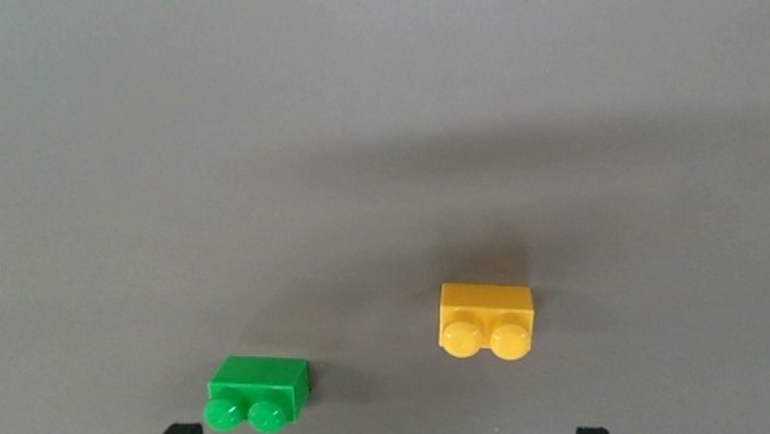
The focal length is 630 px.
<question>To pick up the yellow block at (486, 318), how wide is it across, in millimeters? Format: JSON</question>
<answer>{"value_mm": 63}</answer>
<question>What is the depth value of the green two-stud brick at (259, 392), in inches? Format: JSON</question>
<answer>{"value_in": 17.4}</answer>
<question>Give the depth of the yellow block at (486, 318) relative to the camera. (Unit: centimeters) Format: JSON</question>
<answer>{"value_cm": 41.8}</answer>
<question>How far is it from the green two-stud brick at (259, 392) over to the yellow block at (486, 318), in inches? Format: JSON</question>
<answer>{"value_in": 6.7}</answer>
